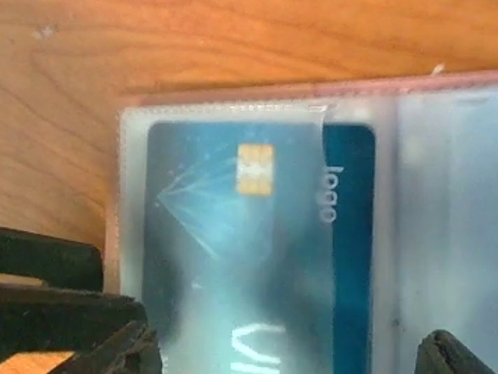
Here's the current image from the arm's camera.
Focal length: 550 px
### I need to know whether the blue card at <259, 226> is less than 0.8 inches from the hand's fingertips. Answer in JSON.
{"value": false}

